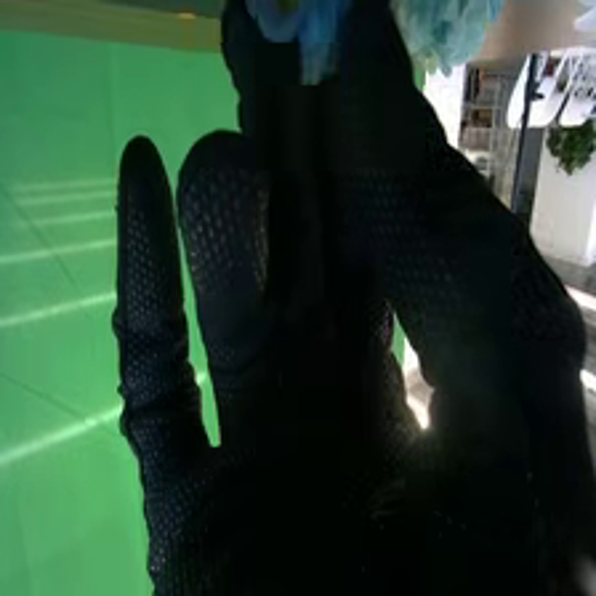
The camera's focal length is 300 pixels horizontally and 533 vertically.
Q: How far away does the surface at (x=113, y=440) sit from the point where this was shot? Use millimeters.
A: 558 mm
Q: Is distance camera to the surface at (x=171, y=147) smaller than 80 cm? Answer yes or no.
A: yes
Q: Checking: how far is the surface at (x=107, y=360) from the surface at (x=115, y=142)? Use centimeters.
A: 21.7 cm
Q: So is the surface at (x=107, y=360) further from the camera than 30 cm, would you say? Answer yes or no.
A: yes
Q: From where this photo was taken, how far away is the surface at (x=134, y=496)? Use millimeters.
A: 592 mm
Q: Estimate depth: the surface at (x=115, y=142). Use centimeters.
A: 50.2 cm
